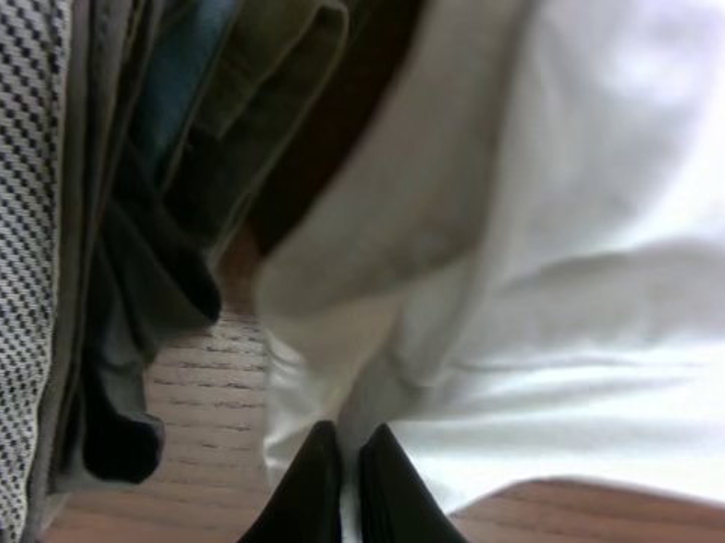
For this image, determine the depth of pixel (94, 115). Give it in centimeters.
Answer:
6.4cm.
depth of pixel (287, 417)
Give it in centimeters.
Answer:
13.6cm.
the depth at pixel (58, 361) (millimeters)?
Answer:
73mm.
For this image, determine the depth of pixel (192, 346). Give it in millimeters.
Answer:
128mm.
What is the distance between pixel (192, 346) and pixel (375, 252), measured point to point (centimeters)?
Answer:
5.4cm.
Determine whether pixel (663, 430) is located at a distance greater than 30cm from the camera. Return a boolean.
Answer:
False
